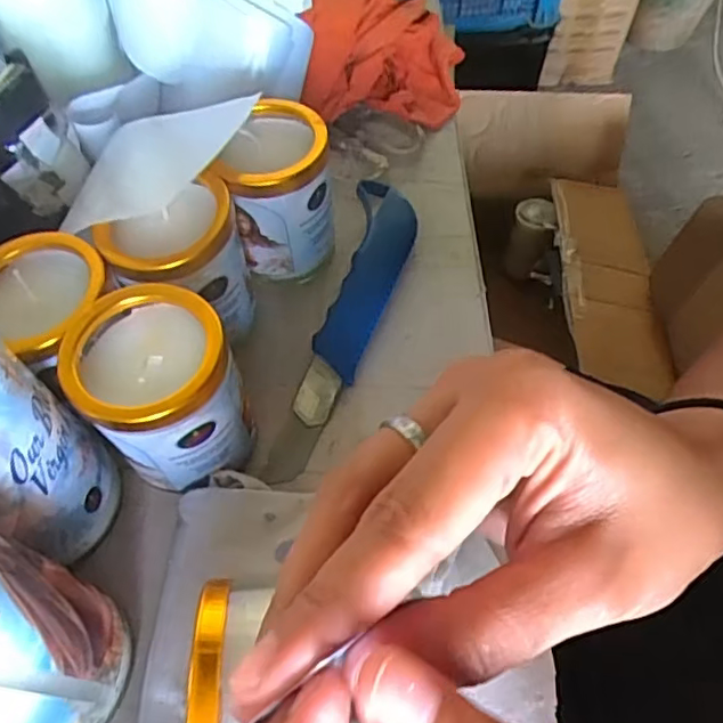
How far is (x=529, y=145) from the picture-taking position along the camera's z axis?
3.280ft

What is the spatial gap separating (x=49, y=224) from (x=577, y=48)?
157.8 centimetres

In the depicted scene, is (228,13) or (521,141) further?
(521,141)

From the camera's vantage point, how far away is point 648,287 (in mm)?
881

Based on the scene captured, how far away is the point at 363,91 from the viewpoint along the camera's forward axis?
418 mm

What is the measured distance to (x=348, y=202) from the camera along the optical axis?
1.292 feet

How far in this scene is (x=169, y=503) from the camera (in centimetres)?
29.4

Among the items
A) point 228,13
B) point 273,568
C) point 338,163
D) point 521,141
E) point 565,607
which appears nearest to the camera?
point 565,607

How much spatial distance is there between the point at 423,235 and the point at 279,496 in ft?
0.58

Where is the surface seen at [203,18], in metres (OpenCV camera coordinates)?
(-0.090, -0.195, 0.364)

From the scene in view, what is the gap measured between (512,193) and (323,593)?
0.98 m

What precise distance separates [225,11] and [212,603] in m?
0.31

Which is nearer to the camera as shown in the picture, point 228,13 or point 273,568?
point 273,568

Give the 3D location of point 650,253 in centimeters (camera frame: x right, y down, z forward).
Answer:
(63.0, -23.5, 139.7)

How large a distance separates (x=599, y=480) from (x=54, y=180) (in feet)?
1.03

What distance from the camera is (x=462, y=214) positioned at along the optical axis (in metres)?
0.39

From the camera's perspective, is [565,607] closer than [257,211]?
Yes

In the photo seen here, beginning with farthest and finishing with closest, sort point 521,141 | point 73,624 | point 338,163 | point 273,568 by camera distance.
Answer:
point 521,141 → point 338,163 → point 273,568 → point 73,624

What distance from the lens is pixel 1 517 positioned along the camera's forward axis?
0.22 m

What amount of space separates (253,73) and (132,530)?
0.27m

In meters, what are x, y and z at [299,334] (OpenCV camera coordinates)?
(-0.034, -0.014, 0.346)

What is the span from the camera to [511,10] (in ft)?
4.13

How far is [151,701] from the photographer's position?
0.24 metres
